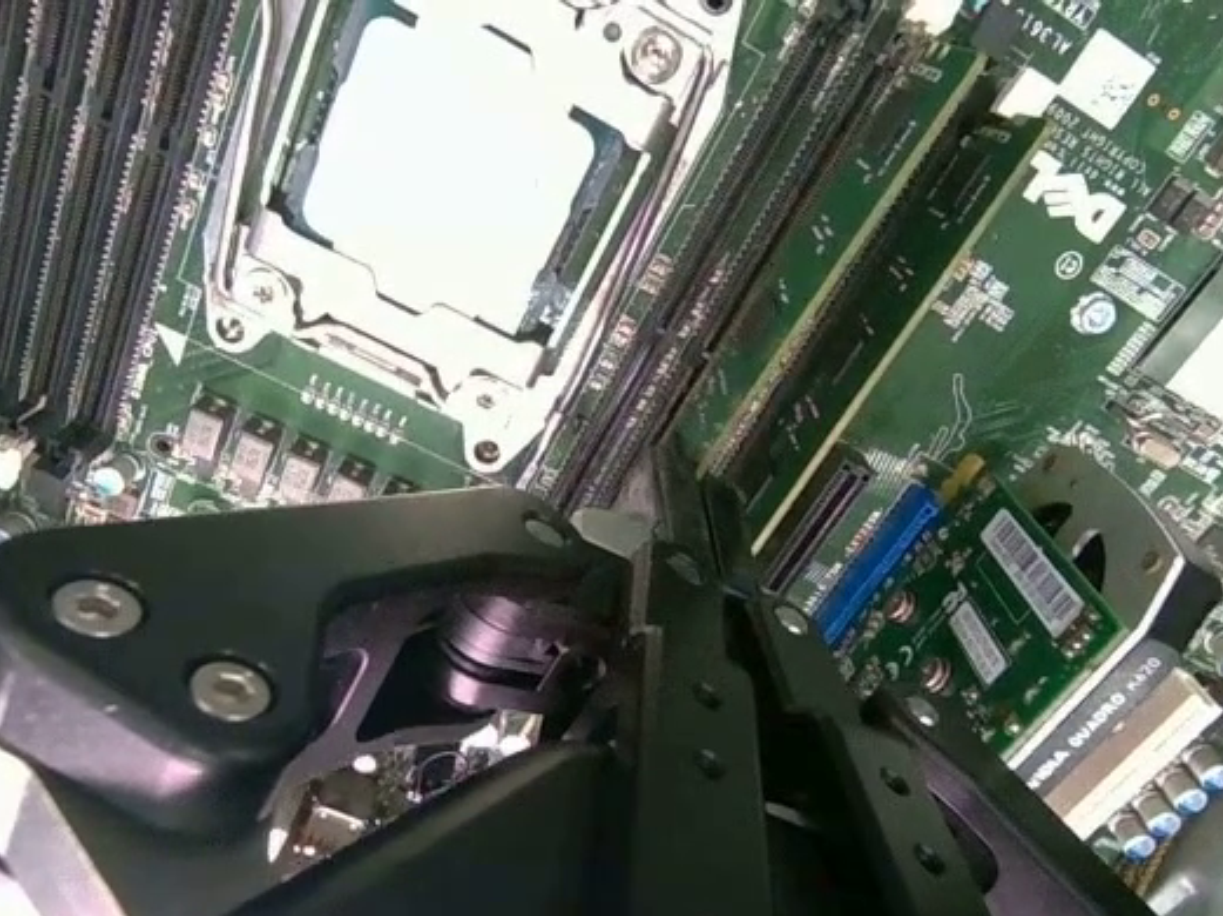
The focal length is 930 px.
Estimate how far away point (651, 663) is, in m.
0.100
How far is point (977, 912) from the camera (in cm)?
8.3
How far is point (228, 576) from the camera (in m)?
0.082
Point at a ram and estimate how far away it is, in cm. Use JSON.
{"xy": [886, 304], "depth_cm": 16.1}
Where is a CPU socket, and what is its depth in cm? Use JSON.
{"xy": [444, 177], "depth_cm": 16.4}
